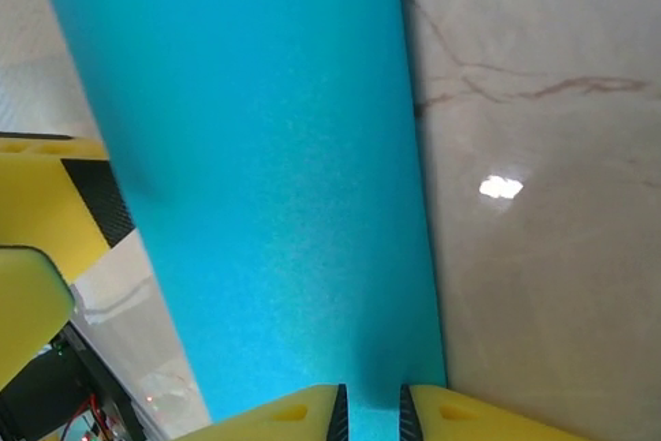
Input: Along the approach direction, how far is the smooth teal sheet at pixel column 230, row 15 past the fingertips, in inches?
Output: 0.5 inches
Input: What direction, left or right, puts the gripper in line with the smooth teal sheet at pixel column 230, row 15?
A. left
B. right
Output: A
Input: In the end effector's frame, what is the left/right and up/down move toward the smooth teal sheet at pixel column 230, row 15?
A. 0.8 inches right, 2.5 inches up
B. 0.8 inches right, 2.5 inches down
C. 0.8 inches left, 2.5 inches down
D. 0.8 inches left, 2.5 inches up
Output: D
